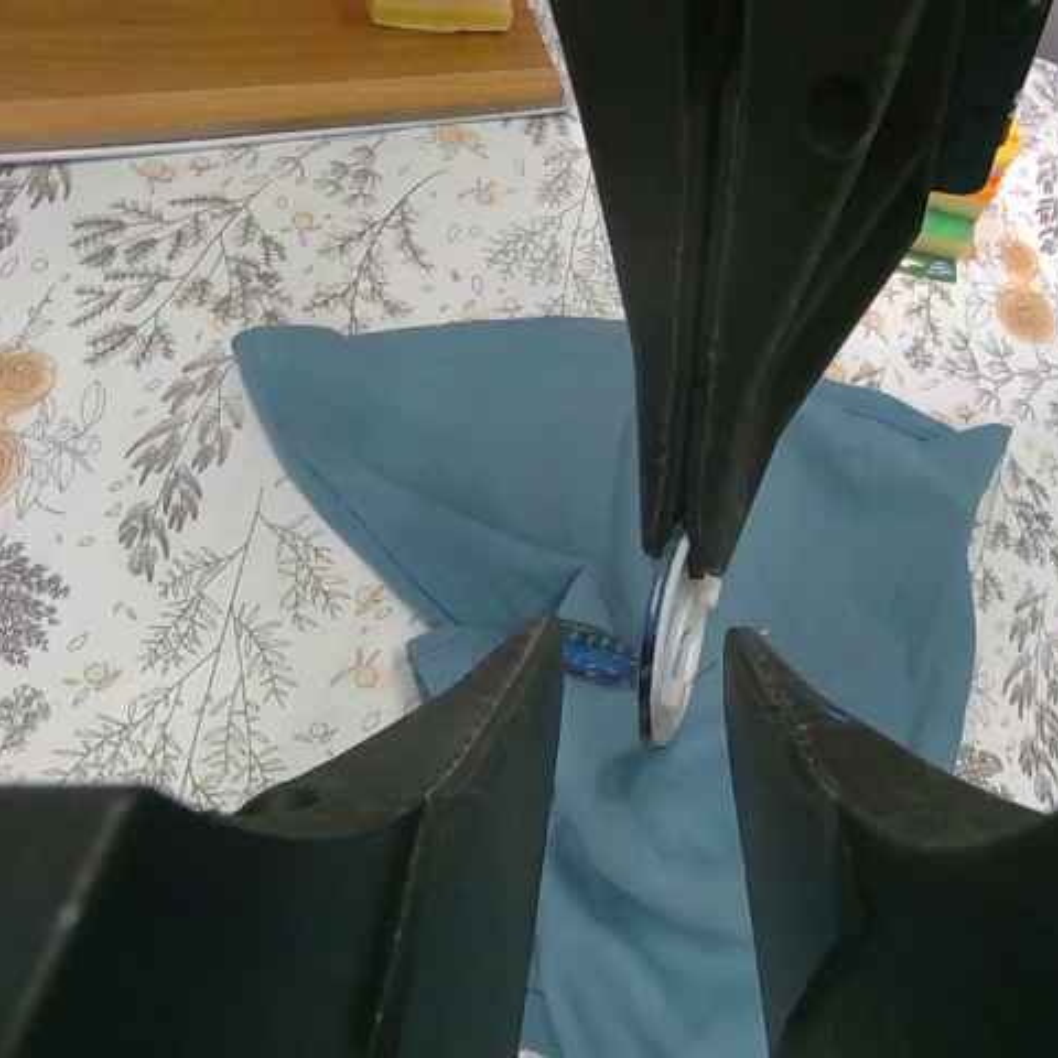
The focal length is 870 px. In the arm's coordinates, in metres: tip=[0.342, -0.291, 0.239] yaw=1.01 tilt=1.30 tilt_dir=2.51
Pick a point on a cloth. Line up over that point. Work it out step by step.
Cloth: at (468, 450)
Where the gripper would land: (640, 641)
Gap right in the picture ≈ -0.030 m
Gap up in the picture ≈ 0.144 m
Picture right, in the arm's axes = (cos(yaw), sin(yaw)) = (cos(1.01), sin(1.01)) = (0.532, 0.847)
Picture up, in the arm's axes = (-sin(yaw), cos(yaw)) = (-0.847, 0.532)
Move = gap right · picture right + gap up · picture up = -0.030 · (0.532, 0.847) + 0.144 · (-0.847, 0.532) = (-0.138, 0.051) m
Goal = tip + move = (0.342, -0.291) + (-0.138, 0.051) = (0.204, -0.240) m
Length of the move = √((-0.138)² + 0.051²) = 0.147 m
Lined up before the move (within 0.02 m)? 0.147 ≥ 0.02, so no
